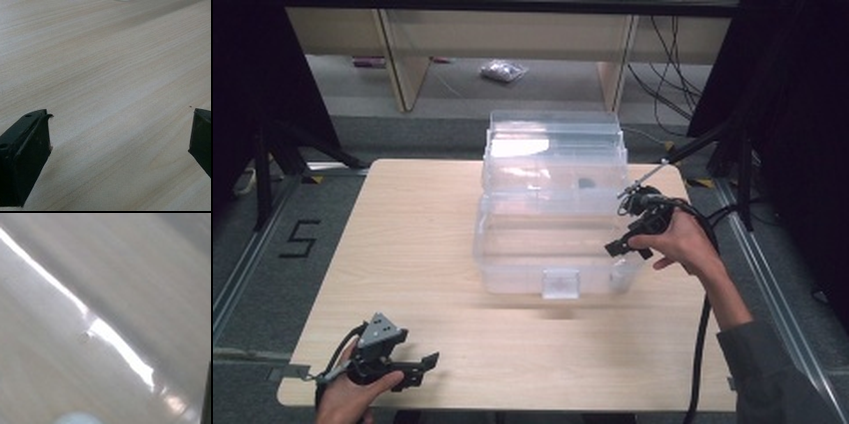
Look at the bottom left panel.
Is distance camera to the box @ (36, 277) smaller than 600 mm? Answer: yes
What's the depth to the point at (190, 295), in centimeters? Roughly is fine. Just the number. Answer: 26
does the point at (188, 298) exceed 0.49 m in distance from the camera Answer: no
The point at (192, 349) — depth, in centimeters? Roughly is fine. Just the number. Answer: 25
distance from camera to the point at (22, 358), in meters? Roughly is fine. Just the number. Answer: 0.23
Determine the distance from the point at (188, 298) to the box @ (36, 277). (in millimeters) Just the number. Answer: 94
